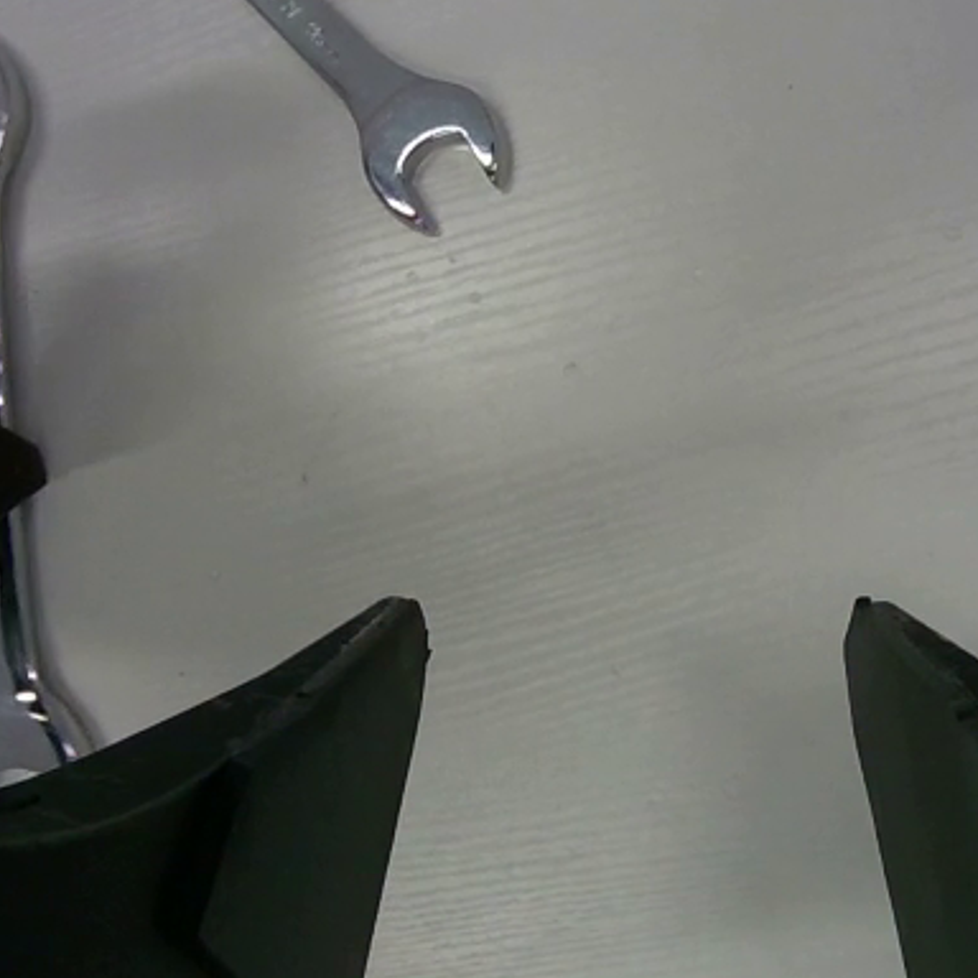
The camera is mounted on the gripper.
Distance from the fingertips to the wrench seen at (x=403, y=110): 6.0 inches.
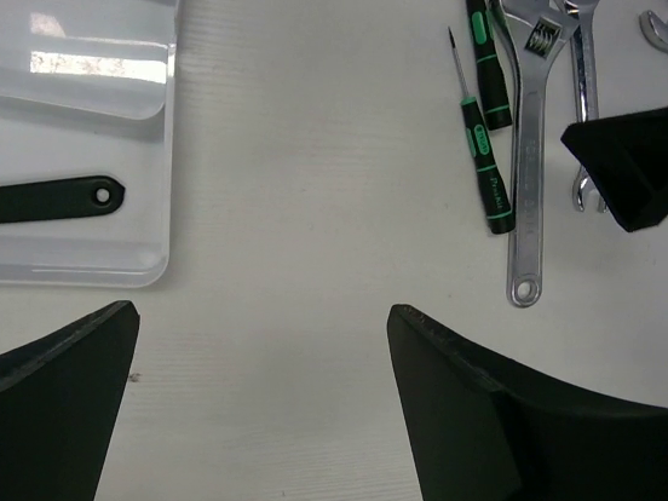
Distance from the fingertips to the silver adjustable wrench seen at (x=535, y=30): 11.9 inches.
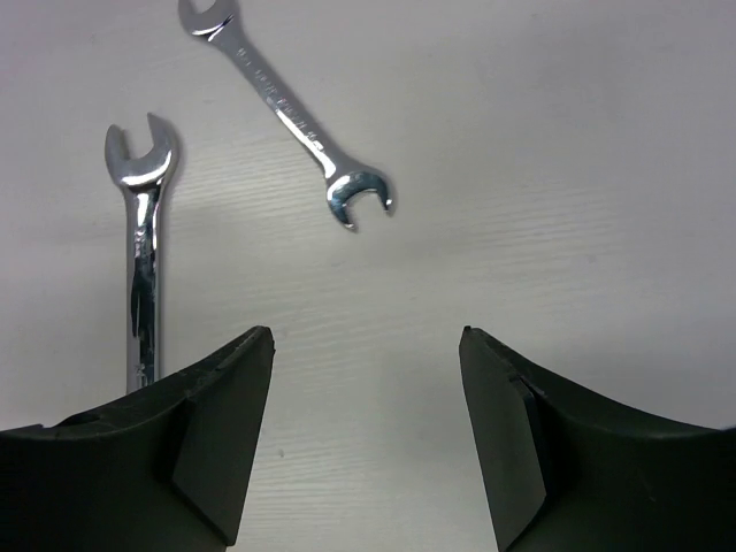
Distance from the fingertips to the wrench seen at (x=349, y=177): 4.7 inches.
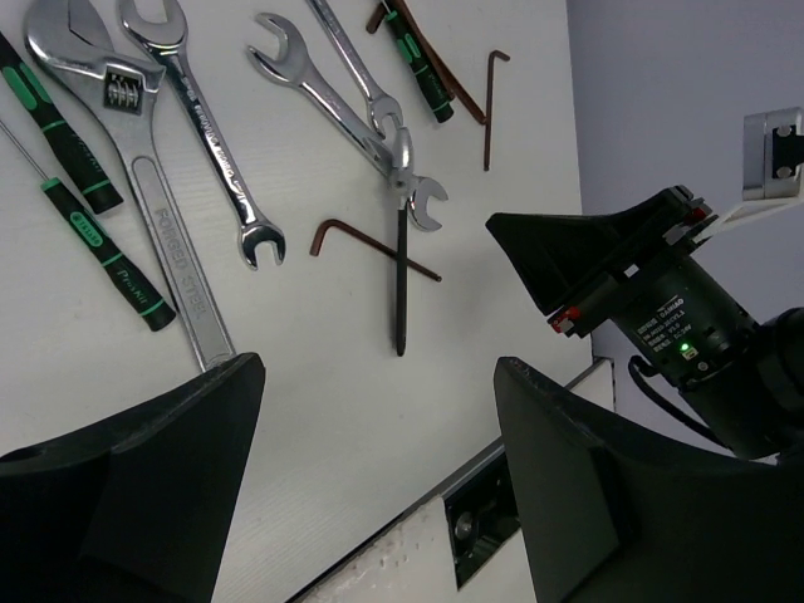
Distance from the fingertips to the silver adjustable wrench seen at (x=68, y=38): 9.8 inches.
